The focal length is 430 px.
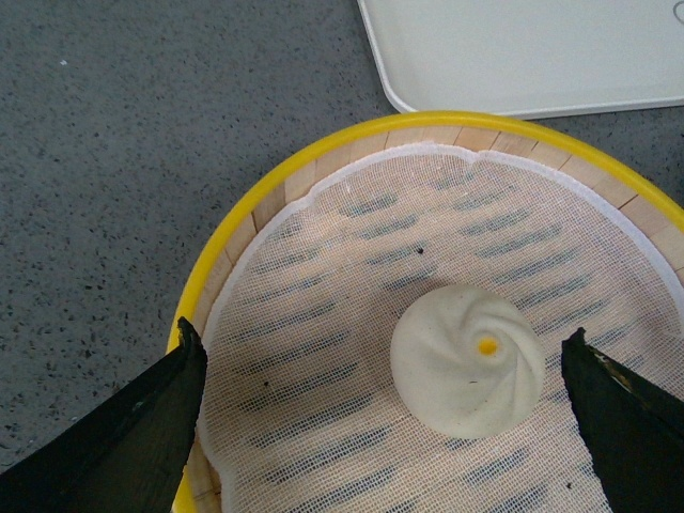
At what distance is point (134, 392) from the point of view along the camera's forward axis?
0.077m

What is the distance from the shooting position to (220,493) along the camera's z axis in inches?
5.43

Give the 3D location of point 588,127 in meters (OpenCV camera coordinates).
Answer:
(0.157, -0.086, 0.268)

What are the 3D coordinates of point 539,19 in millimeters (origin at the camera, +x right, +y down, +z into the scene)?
(145, -179, 311)

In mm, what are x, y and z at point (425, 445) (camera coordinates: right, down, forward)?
(31, 68, 158)

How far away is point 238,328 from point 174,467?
82 mm

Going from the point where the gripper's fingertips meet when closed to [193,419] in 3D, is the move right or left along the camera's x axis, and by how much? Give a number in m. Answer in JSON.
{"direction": "left", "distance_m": 0.041}

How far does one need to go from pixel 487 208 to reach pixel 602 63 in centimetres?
18.4

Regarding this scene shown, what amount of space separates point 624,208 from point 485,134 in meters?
0.069

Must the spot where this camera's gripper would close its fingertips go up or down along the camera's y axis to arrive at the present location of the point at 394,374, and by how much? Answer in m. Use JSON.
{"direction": "down", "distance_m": 0.020}

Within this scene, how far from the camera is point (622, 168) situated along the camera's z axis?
18.0 centimetres

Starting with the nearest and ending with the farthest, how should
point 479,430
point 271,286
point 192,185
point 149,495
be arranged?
point 149,495 < point 479,430 < point 271,286 < point 192,185

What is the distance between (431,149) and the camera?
19.3cm

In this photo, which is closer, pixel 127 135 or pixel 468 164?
pixel 468 164

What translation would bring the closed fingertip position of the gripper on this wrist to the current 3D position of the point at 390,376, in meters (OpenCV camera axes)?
(0.010, 0.024, 0.066)

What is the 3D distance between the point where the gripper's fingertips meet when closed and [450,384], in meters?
0.051

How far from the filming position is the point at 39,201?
220 mm

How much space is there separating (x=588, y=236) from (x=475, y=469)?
0.384 feet

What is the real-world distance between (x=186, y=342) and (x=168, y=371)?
11 millimetres

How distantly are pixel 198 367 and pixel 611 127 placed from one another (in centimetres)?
29.1

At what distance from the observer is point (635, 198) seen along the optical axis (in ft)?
0.591

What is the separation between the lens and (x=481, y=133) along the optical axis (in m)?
0.188

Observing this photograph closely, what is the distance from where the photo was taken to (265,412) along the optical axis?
15.7 cm

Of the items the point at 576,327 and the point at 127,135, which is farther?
the point at 127,135

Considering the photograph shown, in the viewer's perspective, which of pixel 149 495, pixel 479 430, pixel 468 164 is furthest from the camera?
pixel 468 164

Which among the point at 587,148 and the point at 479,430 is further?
the point at 587,148

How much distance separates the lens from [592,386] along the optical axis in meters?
0.089
